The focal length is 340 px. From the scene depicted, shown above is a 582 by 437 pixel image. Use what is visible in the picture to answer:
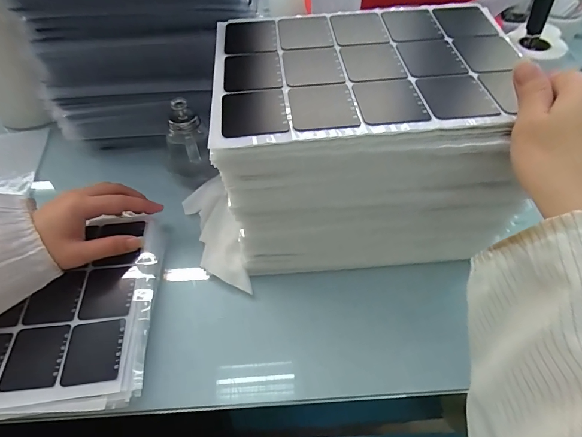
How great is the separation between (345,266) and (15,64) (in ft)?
1.574

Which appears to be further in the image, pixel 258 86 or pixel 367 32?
pixel 367 32

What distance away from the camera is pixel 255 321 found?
404mm

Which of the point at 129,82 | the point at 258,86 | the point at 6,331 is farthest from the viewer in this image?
the point at 129,82

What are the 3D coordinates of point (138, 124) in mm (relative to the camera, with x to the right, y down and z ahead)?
(-207, -127, 475)

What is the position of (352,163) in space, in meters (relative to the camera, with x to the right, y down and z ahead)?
(0.047, -0.041, 0.264)

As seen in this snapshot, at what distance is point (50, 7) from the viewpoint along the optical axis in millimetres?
439

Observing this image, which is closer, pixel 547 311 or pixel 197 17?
pixel 547 311

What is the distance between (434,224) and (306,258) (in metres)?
0.131

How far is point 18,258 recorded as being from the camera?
0.302 m

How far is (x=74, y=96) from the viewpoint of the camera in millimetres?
444

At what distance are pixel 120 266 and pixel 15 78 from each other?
0.321 m

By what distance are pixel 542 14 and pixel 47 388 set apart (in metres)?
0.718

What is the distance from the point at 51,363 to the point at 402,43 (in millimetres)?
433

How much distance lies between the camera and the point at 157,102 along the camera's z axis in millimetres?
449

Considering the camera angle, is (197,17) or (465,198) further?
(197,17)

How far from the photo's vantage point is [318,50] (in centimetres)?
31.7

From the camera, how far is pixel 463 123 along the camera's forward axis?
25.3cm

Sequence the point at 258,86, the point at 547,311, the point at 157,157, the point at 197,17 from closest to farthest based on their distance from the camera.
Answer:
the point at 547,311, the point at 258,86, the point at 197,17, the point at 157,157

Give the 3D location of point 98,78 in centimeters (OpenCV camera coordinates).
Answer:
(-23.7, -17.3, 43.2)

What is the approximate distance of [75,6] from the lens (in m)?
0.423

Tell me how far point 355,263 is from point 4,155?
0.563 m

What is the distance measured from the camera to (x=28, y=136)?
1.752 ft
